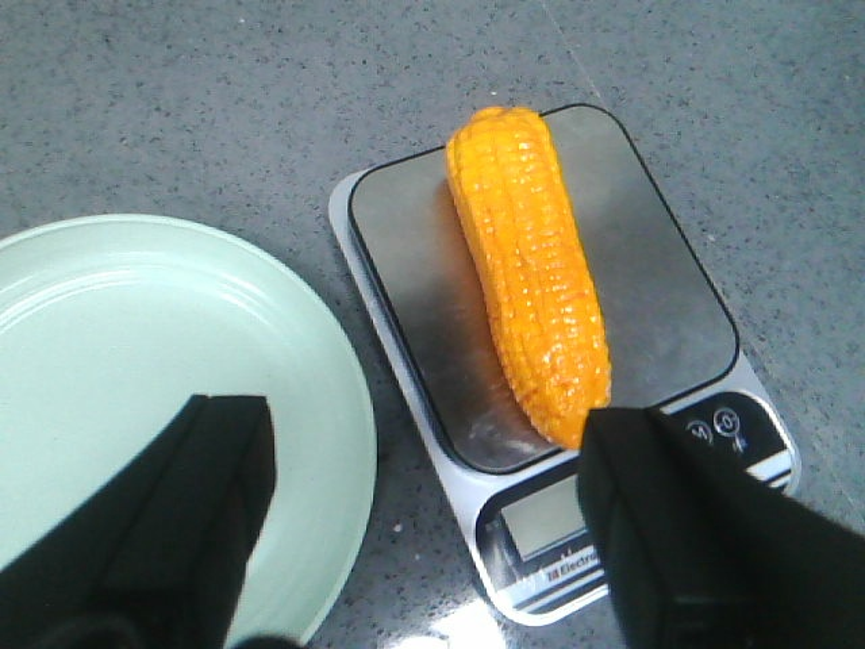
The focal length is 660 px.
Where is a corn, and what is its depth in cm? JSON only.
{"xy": [506, 181], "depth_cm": 24.7}
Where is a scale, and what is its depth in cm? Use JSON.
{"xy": [508, 483], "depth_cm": 26.3}
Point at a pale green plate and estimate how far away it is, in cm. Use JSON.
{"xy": [133, 311], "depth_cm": 28.2}
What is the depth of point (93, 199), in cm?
30.5
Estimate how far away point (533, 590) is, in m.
0.252
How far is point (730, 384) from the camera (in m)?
0.290
